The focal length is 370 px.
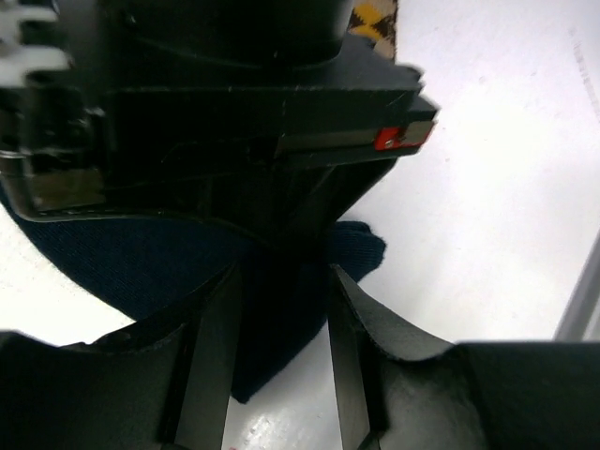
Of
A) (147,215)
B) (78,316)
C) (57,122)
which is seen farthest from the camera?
(78,316)

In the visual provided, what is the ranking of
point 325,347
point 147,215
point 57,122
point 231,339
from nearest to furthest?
1. point 57,122
2. point 147,215
3. point 231,339
4. point 325,347

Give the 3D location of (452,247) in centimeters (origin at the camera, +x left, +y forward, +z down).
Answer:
(-8.5, 20.3, 1.1)

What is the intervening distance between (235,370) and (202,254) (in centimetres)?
5.2

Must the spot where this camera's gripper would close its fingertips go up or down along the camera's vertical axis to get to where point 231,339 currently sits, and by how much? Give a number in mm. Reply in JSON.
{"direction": "down", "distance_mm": 20}

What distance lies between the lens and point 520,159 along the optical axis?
225mm

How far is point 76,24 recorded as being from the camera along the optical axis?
0.065m

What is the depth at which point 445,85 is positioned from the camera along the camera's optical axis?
220 mm

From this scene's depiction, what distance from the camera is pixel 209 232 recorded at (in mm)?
168

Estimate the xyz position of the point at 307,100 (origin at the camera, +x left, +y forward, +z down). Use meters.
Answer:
(-0.002, 0.071, -0.025)

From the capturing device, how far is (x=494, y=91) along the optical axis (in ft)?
0.751

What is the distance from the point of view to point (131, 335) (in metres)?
0.076

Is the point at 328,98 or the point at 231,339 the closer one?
the point at 328,98

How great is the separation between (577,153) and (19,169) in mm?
292

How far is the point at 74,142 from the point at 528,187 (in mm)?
241

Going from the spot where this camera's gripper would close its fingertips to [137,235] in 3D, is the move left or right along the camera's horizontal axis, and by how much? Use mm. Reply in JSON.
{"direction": "left", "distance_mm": 64}

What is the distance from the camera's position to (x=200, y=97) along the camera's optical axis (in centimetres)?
6.1

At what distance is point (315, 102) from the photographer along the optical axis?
0.239ft

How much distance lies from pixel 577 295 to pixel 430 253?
103mm

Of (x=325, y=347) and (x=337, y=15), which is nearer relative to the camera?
(x=337, y=15)

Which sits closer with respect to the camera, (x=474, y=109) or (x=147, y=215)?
(x=147, y=215)

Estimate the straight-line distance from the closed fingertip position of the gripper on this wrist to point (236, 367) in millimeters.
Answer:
47

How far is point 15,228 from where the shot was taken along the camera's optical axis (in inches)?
6.04

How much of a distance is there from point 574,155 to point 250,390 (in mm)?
246

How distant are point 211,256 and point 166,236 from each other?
0.071 feet

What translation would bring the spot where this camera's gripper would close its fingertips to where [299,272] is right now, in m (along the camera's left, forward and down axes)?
(-0.006, 0.020, 0.003)

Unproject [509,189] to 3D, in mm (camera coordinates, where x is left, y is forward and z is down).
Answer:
(-127, 219, -23)
